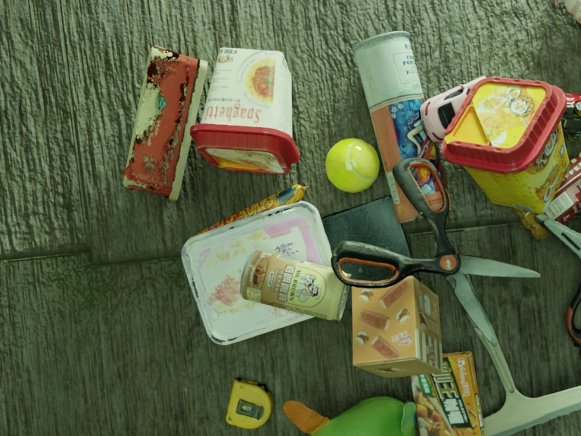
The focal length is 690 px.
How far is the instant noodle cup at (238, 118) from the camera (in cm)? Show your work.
Edge pixels: (244, 49), (244, 172)
Physical size ≈ 14.5 cm
Apparent size = 172 - 49 = 123 px
Distance = focal length · physical size / apparent size = 690 · 14.5 / 123 = 81.3 cm
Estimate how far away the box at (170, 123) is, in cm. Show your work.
Edge pixels: (181, 53), (149, 192)
Physical size ≈ 16.8 cm
Apparent size = √((181 - 149)² + (192 - 53)²) = 143 px
Distance = focal length · physical size / apparent size = 690 · 16.8 / 143 = 81.1 cm
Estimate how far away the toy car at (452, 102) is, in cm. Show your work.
Edge pixels: (482, 76), (436, 142)
Physical size ≈ 9.4 cm
Apparent size = √((482 - 436)² + (142 - 76)²) = 80 px
Distance = focal length · physical size / apparent size = 690 · 9.4 / 80 = 81.1 cm
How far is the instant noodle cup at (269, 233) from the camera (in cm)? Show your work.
Edge pixels: (192, 296), (331, 251)
Physical size ≈ 17.7 cm
Apparent size = √((331 - 192)² + (296 - 251)²) = 146 px
Distance = focal length · physical size / apparent size = 690 · 17.7 / 146 = 83.7 cm
